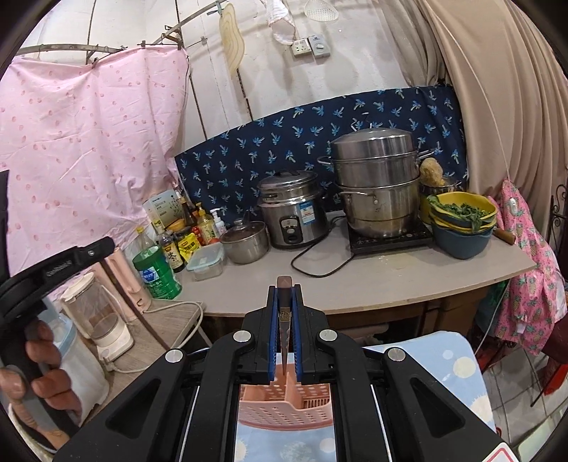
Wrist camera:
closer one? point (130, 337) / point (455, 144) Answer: Point (130, 337).
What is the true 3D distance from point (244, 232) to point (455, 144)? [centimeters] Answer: 95.2 cm.
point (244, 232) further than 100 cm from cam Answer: No.
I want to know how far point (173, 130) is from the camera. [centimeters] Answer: 96.5 cm.
